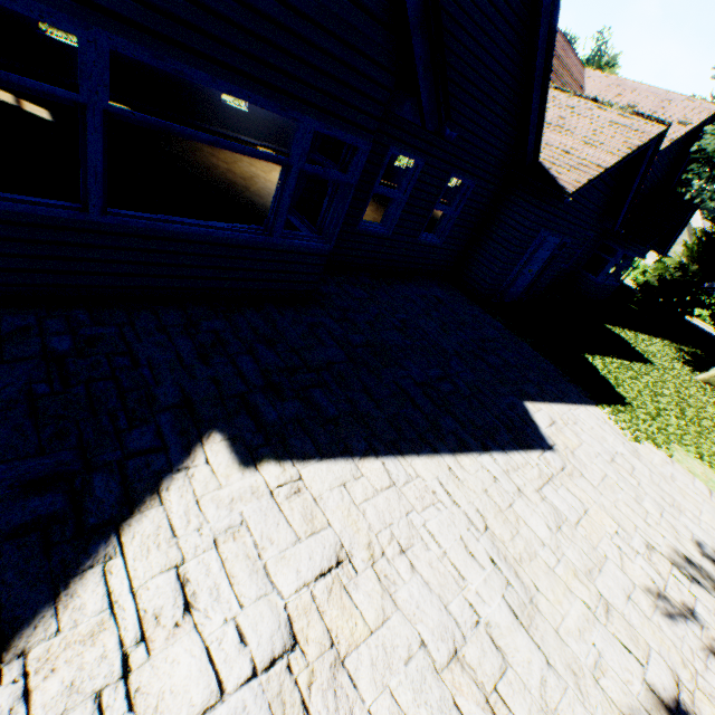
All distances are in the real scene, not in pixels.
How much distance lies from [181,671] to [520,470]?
4.31m

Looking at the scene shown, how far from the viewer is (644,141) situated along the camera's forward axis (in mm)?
8312

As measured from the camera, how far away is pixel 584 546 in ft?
14.0

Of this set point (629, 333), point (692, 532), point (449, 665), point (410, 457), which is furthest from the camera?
point (629, 333)

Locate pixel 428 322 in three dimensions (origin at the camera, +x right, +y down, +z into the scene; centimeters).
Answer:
(151, -75, 759)

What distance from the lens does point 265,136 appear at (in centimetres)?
1466

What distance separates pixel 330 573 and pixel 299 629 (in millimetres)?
444

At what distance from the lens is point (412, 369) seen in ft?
19.2

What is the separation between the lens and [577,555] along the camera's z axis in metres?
4.11

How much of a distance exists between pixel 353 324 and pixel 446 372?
1813 millimetres

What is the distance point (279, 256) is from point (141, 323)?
2.07m

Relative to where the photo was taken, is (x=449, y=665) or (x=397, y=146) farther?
(x=397, y=146)

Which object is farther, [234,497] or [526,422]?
[526,422]

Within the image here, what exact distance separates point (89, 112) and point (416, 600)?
5.02 meters

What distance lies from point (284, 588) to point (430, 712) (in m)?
1.28

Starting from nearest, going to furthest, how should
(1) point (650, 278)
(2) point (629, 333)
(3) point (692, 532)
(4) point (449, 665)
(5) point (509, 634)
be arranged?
1. (4) point (449, 665)
2. (5) point (509, 634)
3. (3) point (692, 532)
4. (2) point (629, 333)
5. (1) point (650, 278)

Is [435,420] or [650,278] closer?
[435,420]

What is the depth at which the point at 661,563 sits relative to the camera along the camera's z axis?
15.1 ft

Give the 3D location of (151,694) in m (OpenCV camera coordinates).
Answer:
(-1.15, 1.89, 2.00)

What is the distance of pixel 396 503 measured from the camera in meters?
3.66

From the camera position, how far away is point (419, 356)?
626 centimetres

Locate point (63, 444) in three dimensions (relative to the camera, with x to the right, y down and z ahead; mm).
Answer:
(-2329, 685, 2828)

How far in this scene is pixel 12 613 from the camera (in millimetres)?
2025
